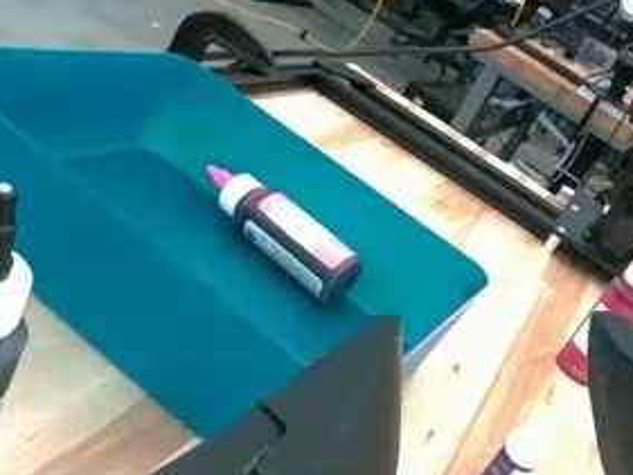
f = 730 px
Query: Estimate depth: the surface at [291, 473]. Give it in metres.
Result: 0.063 metres
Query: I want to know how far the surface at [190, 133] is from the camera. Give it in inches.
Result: 19.7 inches
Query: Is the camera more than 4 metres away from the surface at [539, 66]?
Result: no
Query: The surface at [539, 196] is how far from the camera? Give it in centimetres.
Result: 79.6 centimetres
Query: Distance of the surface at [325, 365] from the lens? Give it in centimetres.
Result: 8.7 centimetres
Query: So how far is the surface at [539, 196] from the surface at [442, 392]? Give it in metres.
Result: 0.434 metres
